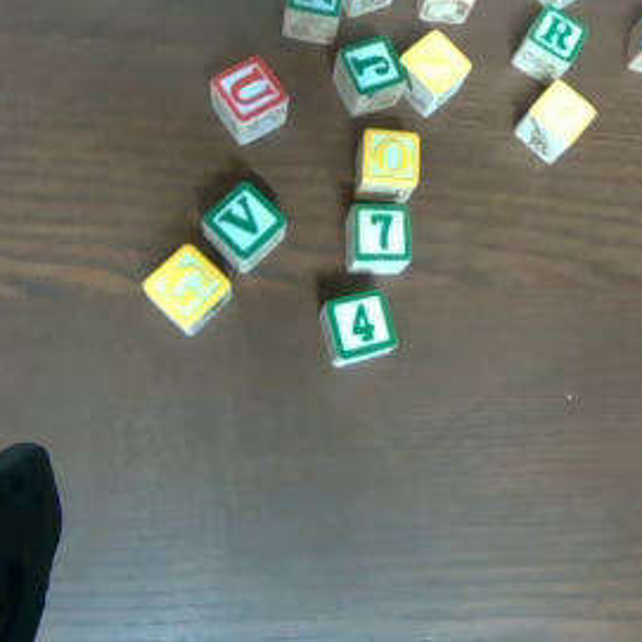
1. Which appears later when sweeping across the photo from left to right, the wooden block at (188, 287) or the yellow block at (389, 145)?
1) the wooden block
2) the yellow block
2
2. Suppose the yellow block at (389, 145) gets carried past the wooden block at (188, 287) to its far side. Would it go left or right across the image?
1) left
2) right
1
